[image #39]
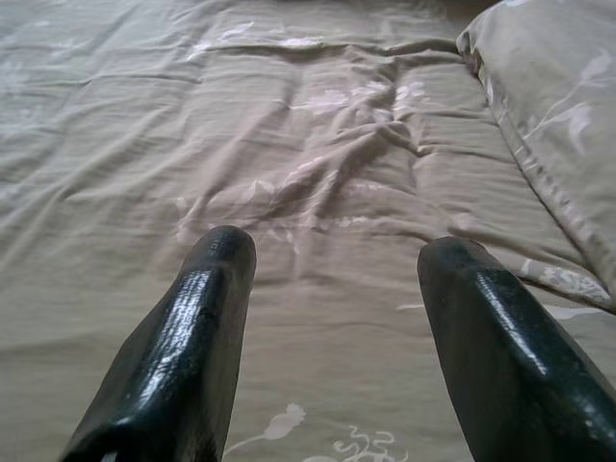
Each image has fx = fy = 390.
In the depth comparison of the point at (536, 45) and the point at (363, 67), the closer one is the point at (536, 45).
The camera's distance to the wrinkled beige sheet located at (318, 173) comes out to 41 centimetres.
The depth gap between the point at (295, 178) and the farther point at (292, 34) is 21 centimetres.
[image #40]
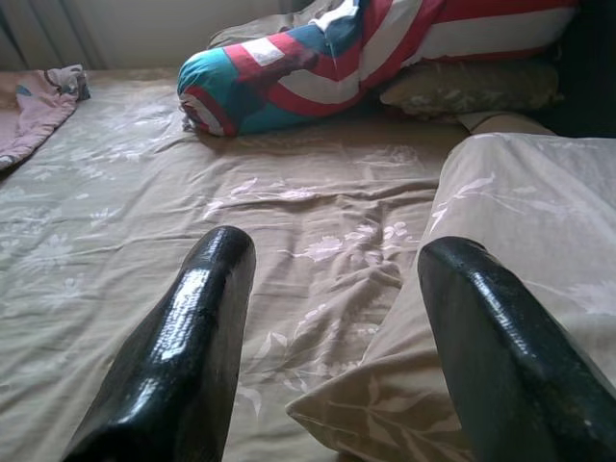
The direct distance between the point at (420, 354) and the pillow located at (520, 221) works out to 26 centimetres.
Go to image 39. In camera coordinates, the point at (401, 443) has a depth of 26 centimetres.
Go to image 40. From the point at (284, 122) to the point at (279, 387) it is 63 centimetres.
